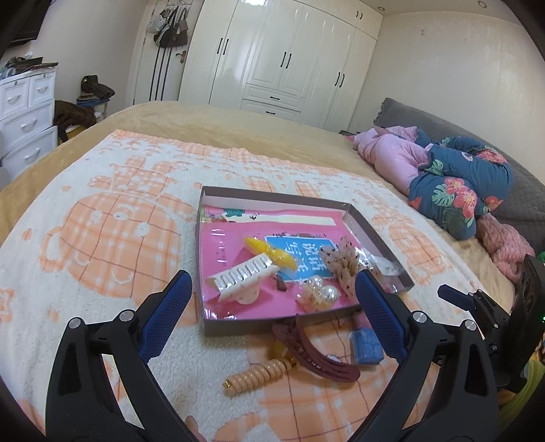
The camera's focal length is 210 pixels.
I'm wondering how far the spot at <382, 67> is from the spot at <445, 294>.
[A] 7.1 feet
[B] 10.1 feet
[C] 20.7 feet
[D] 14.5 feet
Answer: B
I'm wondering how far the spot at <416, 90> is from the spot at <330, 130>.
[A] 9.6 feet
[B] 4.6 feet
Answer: B
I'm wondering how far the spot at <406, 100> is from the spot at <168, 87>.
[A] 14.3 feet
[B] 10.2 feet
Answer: B
